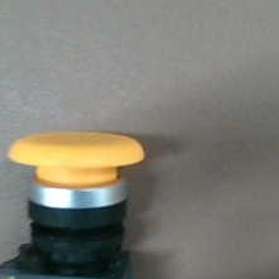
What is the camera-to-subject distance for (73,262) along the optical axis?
0.460 ft

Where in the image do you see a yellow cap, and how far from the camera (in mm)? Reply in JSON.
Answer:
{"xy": [76, 152], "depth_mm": 136}

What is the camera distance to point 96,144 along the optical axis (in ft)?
0.47

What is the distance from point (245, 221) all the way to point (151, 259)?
0.04 m

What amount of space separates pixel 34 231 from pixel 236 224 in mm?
67

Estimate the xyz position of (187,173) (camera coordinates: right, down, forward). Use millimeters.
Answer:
(16, 12, 164)

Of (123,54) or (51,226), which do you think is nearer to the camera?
(51,226)

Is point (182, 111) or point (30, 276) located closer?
point (30, 276)

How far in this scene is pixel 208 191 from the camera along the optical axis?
164 mm

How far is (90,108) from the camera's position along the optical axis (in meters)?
0.17

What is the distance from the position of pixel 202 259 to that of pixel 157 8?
0.280ft

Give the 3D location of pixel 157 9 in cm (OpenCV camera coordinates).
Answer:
(0.6, -4.2, 16.3)

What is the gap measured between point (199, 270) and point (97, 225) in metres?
0.05

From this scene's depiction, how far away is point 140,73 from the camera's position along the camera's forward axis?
16.4cm

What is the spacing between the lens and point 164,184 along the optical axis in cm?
16.5

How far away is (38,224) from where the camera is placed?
0.474ft

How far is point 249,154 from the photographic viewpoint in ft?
0.53

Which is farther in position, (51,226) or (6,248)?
(6,248)
